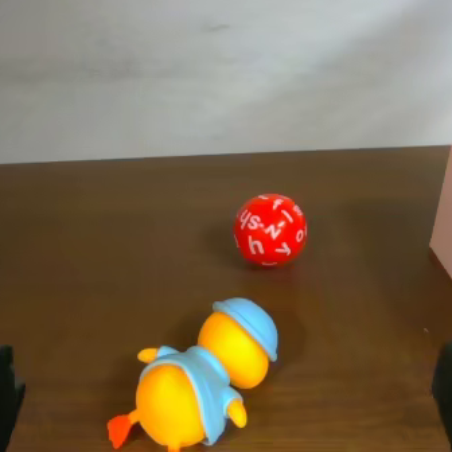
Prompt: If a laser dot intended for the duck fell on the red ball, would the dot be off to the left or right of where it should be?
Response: Right

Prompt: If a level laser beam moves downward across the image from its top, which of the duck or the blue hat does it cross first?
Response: The blue hat

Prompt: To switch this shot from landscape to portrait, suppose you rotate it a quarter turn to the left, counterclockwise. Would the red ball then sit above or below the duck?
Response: Above

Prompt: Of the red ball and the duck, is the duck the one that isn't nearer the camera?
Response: No

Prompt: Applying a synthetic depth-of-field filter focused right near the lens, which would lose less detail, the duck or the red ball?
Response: The duck

